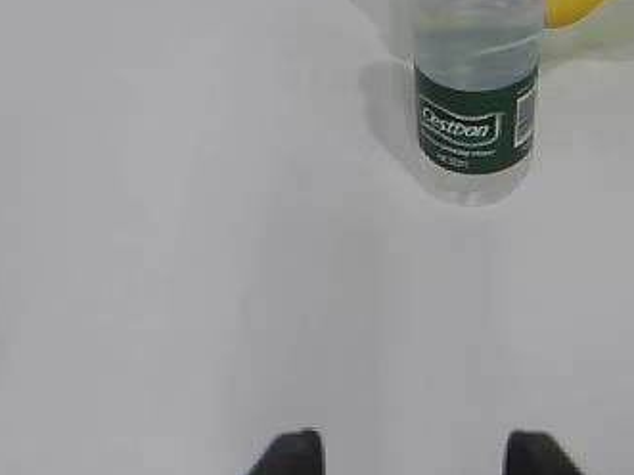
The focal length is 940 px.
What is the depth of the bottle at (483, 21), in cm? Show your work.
Actual size: about 5.7 cm
Opposite edges: (412, 21), (543, 21)
Size in the image = 543 - 412 = 131 px
Distance from the camera = focal length * actual size / size in the image = 940 * 5.7 / 131 = 40.9 cm
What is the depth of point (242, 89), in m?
0.545
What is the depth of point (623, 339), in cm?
41.8
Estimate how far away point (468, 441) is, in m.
0.388
